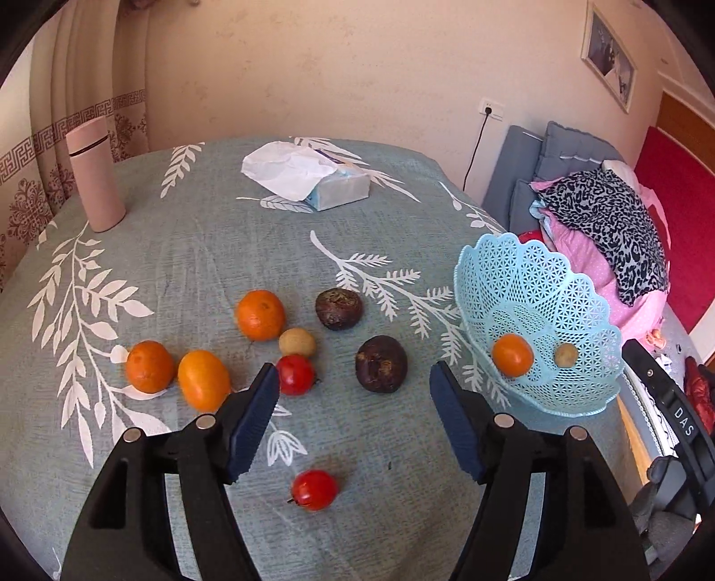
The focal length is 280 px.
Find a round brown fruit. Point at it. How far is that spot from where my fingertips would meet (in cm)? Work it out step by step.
Where the fingertips would meet: at (353, 367), depth ≈ 13.1 cm
Round brown fruit: at (380, 359), depth ≈ 19.0 cm
Forward = object depth − fingertip depth = 19.0 − 13.1 = 5.9 cm
Right of the fingertips ≈ 1.9 cm
Down from the fingertips ≈ 1.1 cm
Distance = √(forward² + right² + down²) = √(5.9² + 1.9² + 1.1²) = 6.3 cm
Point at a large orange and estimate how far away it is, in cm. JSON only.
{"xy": [259, 313], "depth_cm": 19.1}
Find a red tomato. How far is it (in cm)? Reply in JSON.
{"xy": [313, 491], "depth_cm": 12.5}
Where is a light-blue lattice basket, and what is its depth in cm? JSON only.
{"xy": [510, 285], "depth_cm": 28.5}
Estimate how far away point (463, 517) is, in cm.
13.1
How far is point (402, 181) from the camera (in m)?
0.45
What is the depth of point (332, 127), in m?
0.95
